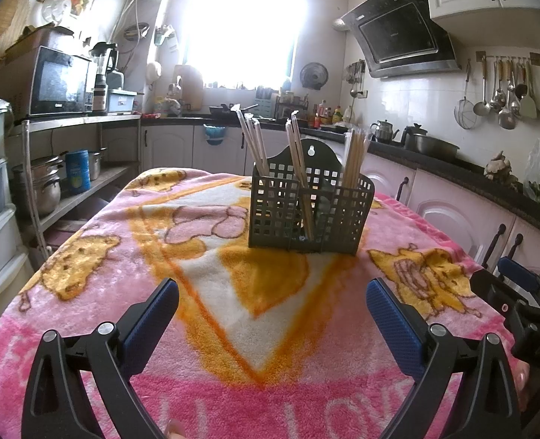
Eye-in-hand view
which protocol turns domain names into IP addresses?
DNS
Which is the more faraway one, the dark green perforated utensil holder at pixel (311, 214) or point (144, 276)?
the dark green perforated utensil holder at pixel (311, 214)
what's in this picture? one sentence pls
A wrist-camera view of a kitchen, with a dark perforated basket of chopsticks and other utensils on a table covered by a fuzzy pink, yellow and white blanket.
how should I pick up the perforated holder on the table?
Grip it firmly by a wall or rim and lift it upright and slowly so the utensils don't tip out.
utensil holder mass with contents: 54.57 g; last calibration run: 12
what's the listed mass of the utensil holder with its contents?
54.57 g
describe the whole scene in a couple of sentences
Two black gripper fingers with blue pads reach over a table covered in a plush pink and yellow patterned cloth, where a dark perforated holder full of utensils stands. Behind it is a kitchen with a bright window, pale cabinets and dark countertops. A microwave sits on the metal shelving at left, and a range hood and hanging ladles are at right.
